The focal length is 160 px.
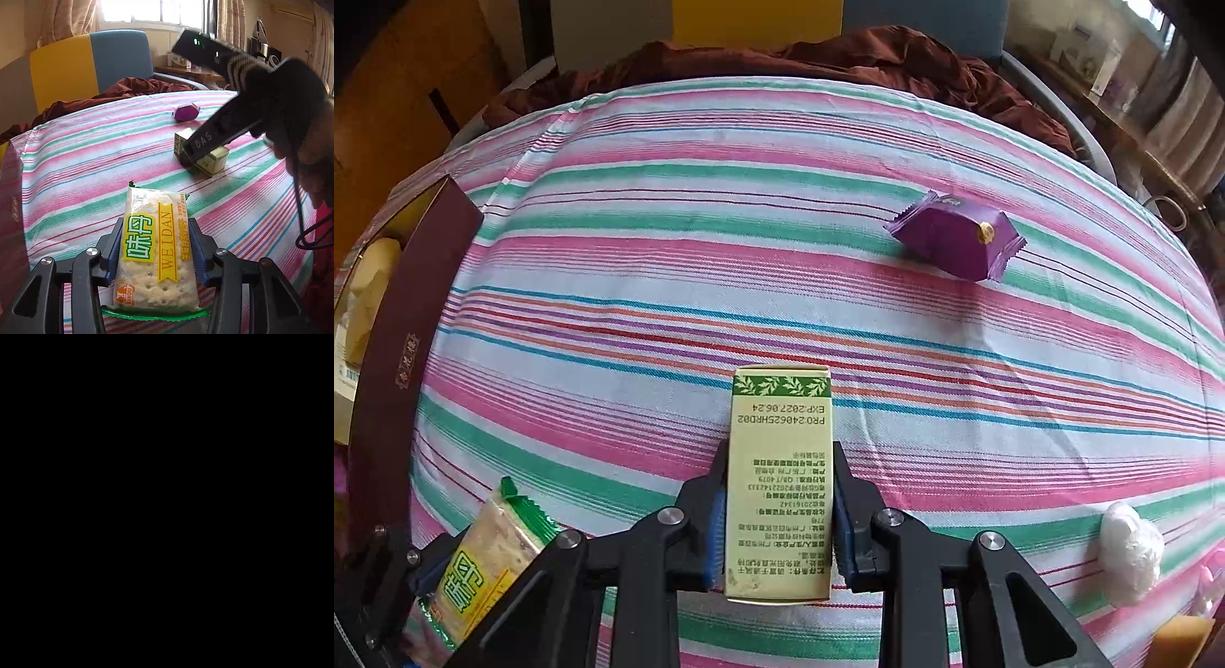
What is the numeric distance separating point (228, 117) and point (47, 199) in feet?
0.64

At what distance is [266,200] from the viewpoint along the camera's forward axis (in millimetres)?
157

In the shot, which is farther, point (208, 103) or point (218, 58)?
point (208, 103)

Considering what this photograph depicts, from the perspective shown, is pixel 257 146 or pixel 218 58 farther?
pixel 257 146

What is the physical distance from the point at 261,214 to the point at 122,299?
0.15 m

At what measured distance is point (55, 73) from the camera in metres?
0.59

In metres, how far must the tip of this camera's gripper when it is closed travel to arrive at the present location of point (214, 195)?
0.07

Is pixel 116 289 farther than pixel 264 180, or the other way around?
pixel 264 180

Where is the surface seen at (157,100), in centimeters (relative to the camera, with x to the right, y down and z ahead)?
(-2.4, -18.6, 41.1)

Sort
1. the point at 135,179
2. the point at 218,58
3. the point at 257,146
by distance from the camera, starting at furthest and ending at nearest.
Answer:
1. the point at 257,146
2. the point at 135,179
3. the point at 218,58

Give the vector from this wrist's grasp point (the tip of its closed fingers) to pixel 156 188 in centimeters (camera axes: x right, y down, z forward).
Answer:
(-0.3, -2.2, 3.9)

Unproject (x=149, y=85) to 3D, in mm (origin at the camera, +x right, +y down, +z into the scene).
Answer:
(-71, -354, 620)

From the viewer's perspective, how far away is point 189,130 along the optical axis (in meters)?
0.21

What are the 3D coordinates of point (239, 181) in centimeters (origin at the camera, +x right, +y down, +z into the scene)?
(9.0, 1.7, 18.1)

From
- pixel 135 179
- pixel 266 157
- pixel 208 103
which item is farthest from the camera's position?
pixel 208 103

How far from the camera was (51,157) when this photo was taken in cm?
20.1

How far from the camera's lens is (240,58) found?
2.90 inches

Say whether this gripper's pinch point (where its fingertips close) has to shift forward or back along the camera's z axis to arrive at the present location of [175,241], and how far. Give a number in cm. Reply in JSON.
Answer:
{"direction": "back", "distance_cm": 3.7}

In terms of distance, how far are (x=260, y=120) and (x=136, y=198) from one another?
98mm

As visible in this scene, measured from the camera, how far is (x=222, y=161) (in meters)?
0.18

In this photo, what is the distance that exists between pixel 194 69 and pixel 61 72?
0.97 m

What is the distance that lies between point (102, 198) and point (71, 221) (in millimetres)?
40

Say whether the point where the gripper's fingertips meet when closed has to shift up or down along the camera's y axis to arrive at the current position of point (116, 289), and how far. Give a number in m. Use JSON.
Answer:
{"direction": "down", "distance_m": 0.020}

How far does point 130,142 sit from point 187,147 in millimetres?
126

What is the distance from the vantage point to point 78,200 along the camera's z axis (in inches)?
5.73

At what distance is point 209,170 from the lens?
0.18 m

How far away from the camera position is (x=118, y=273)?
0.227ft
